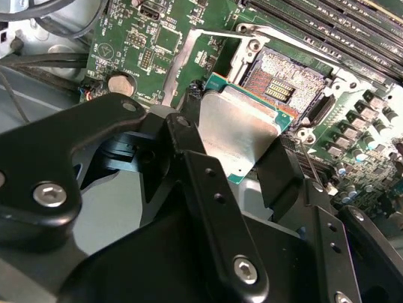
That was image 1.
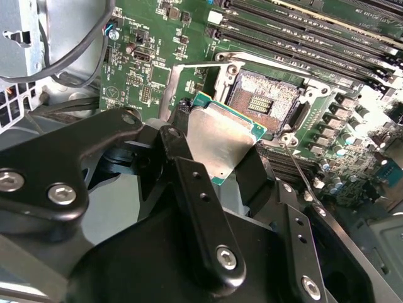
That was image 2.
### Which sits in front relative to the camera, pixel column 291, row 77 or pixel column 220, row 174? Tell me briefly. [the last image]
Closer: pixel column 220, row 174

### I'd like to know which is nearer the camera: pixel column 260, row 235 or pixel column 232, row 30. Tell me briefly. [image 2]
Pretty sure it's pixel column 260, row 235.

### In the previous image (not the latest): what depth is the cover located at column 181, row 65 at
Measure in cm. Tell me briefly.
The depth is 22.3 centimeters.

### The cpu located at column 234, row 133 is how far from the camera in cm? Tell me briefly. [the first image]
About 14.5 centimeters from the camera.

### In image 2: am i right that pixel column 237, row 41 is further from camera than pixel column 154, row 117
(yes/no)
No

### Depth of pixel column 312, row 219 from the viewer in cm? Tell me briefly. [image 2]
It's about 10.7 centimeters away.

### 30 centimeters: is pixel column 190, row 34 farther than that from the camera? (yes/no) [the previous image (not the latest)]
No

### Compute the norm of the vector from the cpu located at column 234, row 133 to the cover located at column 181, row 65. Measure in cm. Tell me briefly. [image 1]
10.1 centimeters or so.

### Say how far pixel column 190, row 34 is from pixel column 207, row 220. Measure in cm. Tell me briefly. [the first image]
Somewhere around 16.8 centimeters.

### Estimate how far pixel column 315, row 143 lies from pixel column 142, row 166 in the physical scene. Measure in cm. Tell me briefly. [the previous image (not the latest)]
The distance is about 18.3 centimeters.

